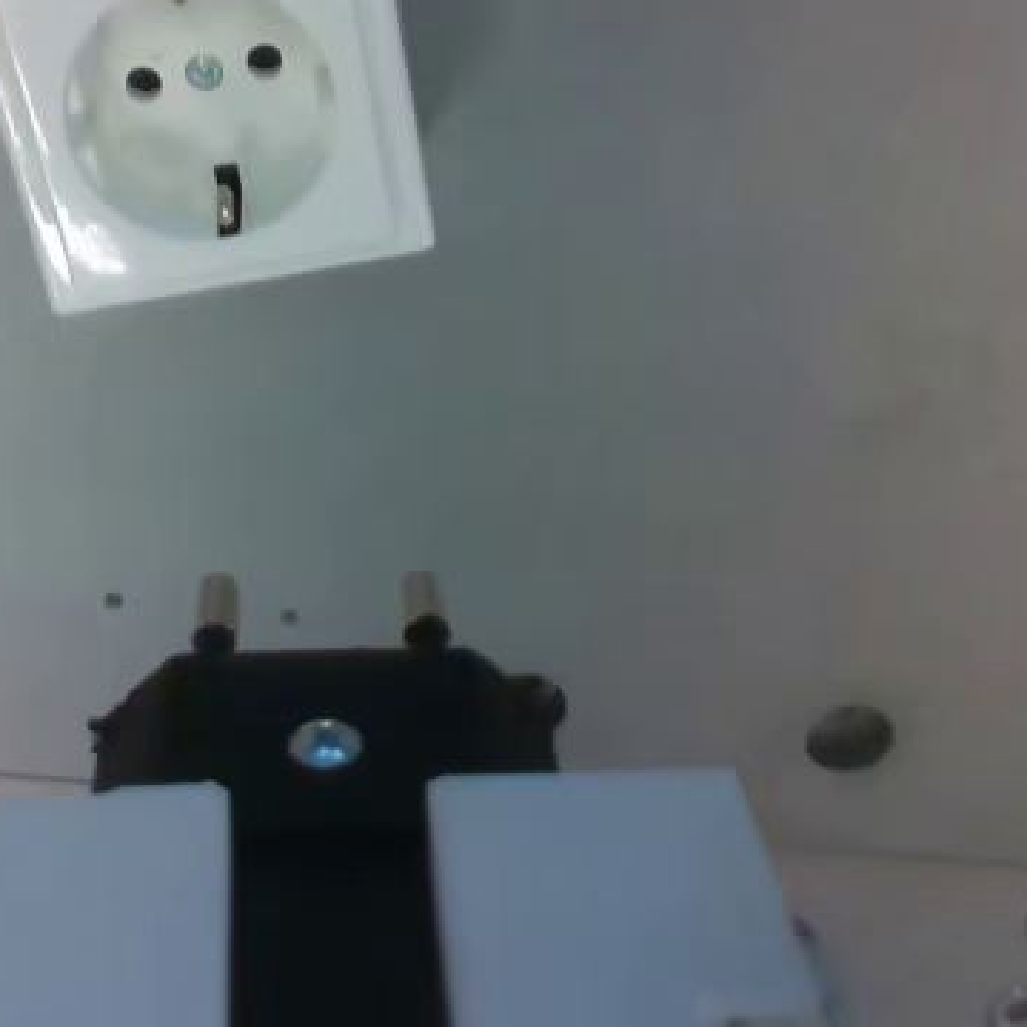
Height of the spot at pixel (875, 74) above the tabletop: 0.0 centimeters
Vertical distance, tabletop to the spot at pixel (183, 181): 3.7 centimeters
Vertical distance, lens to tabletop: 28.1 centimeters
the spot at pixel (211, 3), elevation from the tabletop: 3.9 centimeters
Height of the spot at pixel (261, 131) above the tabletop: 3.4 centimeters
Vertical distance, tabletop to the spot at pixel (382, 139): 4.4 centimeters
